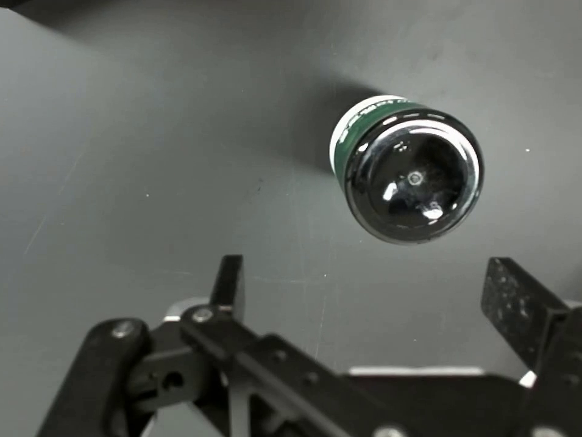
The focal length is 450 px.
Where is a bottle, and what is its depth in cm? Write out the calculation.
Location: (404, 148)
Opposite edges: (344, 193), (473, 136)
Size in the image = √((473 − 344)² + (193 − 136)²) = 141 px
Physical size ≈ 6.1 cm
Distance = focal length × physical size ÷ size in the image = 450 × 6.1 ÷ 141 = 19.5 cm
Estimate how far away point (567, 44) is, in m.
0.290
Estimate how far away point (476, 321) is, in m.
0.360
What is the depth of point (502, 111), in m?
0.304
